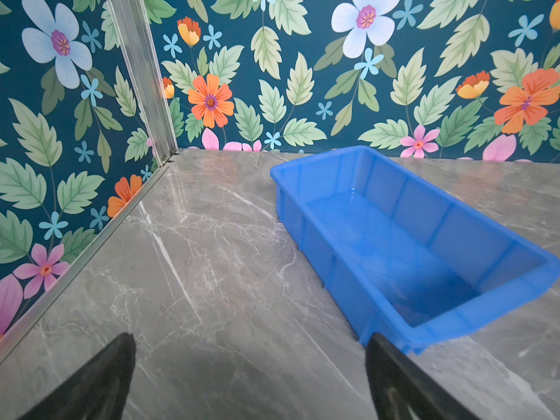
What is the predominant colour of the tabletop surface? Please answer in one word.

Grey

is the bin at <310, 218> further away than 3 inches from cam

yes

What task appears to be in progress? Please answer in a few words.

Possibly approaching an empty container

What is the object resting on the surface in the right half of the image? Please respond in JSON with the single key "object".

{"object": "plastic bin"}

